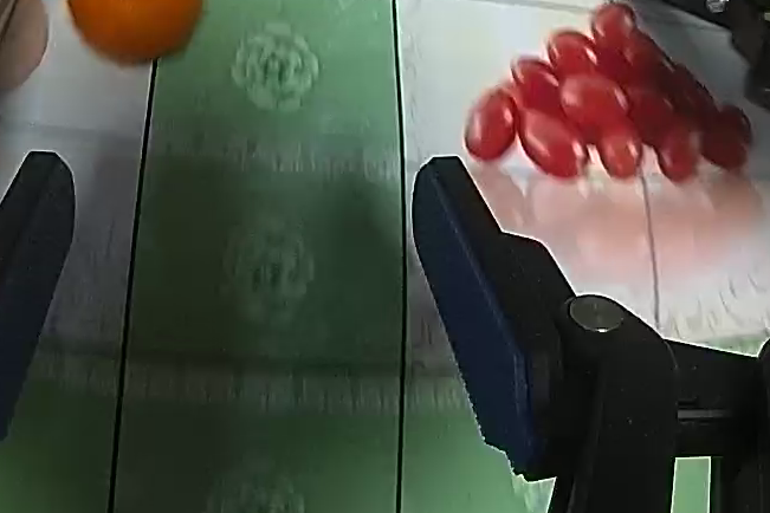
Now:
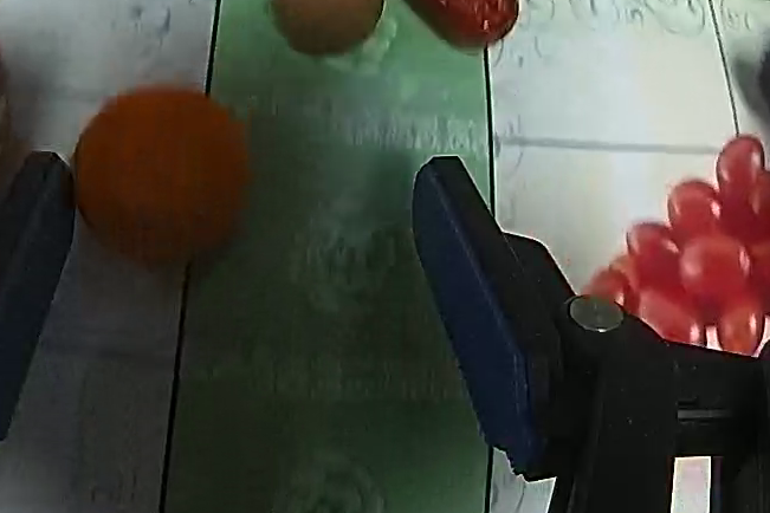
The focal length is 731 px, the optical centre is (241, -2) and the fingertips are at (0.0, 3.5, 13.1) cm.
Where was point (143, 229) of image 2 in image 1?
[119, 30]
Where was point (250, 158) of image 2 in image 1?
out of view
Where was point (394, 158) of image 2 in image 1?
out of view
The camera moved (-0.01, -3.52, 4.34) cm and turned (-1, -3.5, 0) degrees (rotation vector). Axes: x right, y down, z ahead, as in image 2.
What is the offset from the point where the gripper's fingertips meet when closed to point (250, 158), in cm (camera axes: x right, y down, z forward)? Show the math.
Same point in image 1: out of view, so can't triangulate
Estimated depth ~ 13.9 cm
Right of the camera = (x - centre x) * depth / focal length = (250 - 241) * 13.9 / 731 = 0.2 cm
Down from the camera = (y - centre y) * depth / focal length = (158 - (-2)) * 13.9 / 731 = 3.0 cm
From the fingertips = (right, down, depth) - fingertips = (0.2, 3.0, 13.9) - (0.0, 3.5, 13.1) = (0.2, -0.5, 0.8) cm
Would closing now pinch that exact spot? maybe
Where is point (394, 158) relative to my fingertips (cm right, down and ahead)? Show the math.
Same point in image 1: out of view, so can't triangulate
Estimated depth ~ 14.0 cm
Right of the camera ~ 3.0 cm
Down from the camera ~ 3.2 cm
From the fingertips = (right, down, depth) - fingertips = (3.0, 3.2, 14.0) - (0.0, 3.5, 13.1) = (3.0, -0.3, 0.9) cm
Would closing now pinch that exact spot? maybe
